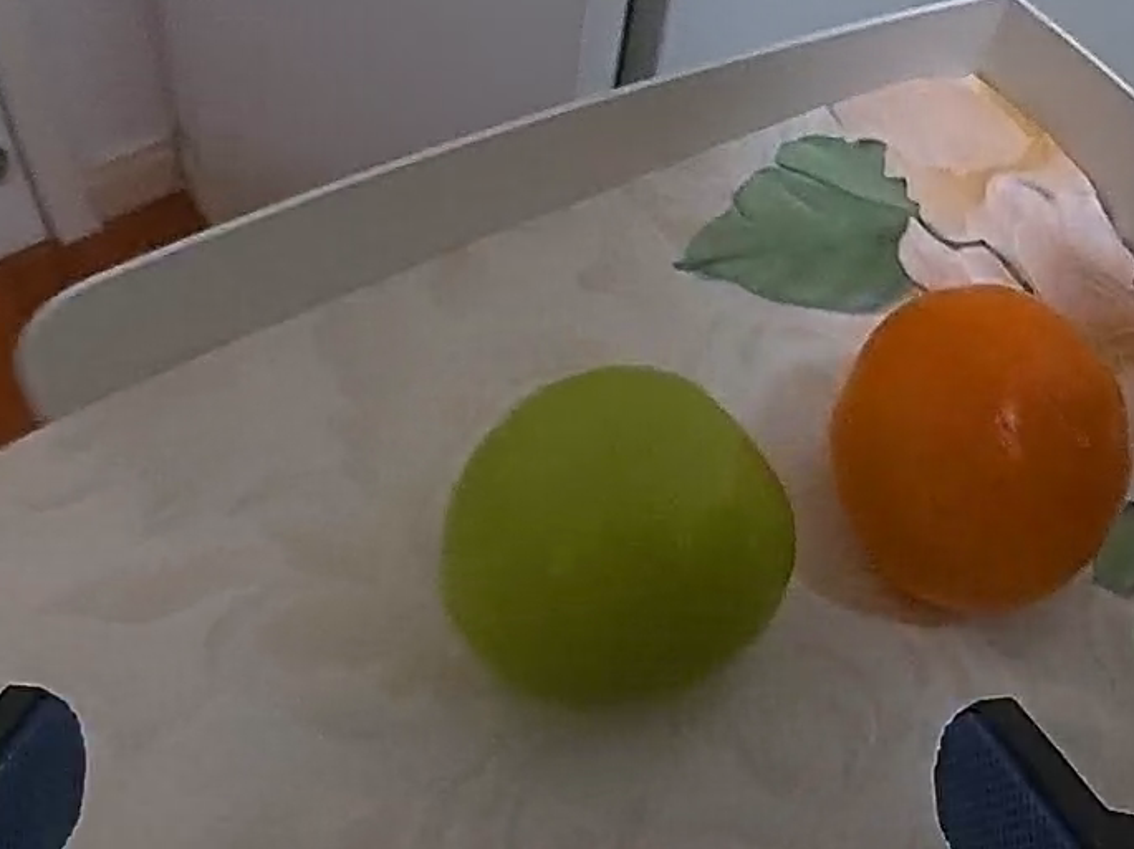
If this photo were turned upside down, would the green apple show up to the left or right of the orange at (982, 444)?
Right.
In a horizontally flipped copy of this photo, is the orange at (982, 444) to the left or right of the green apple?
Left.
